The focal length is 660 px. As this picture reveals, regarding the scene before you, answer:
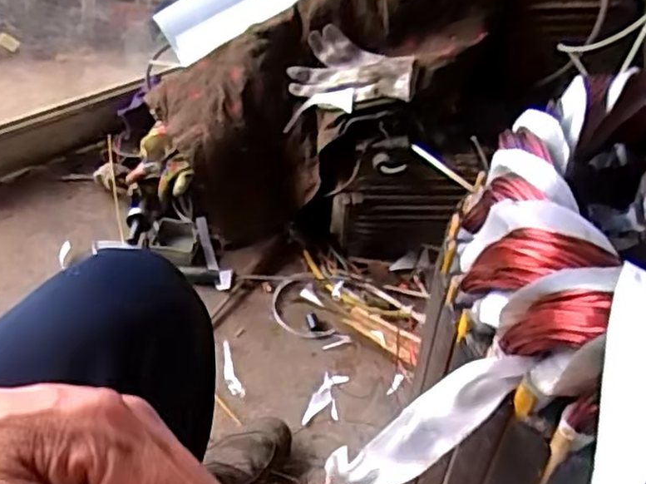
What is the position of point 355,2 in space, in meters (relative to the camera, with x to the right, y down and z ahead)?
(0.048, -0.362, 1.009)

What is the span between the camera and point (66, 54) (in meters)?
1.51

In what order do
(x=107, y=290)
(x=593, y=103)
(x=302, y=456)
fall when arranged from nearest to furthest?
1. (x=593, y=103)
2. (x=107, y=290)
3. (x=302, y=456)

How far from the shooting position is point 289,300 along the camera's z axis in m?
1.04

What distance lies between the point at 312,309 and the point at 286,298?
0.147 feet

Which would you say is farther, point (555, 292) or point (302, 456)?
point (302, 456)

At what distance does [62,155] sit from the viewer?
4.095 feet

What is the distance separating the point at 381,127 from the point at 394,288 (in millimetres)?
254

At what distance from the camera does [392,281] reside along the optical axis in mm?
1090

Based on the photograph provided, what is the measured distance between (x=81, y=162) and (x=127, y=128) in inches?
4.57

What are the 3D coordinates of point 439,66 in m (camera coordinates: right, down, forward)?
(0.172, -0.262, 1.003)

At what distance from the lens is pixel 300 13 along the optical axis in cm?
102.9

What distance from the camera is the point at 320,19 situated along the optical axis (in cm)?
102.6

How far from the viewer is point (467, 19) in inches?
39.73

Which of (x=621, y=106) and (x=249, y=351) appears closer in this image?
(x=621, y=106)

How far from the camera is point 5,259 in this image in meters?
1.08

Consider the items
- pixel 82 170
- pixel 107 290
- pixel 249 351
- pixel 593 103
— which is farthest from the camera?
pixel 82 170

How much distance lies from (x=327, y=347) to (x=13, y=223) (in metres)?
0.61

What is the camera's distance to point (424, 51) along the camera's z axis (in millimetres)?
1036

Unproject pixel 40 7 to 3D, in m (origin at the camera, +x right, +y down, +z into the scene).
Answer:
(-0.499, -0.415, 1.144)

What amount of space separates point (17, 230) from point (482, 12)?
839 mm

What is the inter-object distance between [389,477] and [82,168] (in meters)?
1.11

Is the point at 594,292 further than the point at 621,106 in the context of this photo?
No
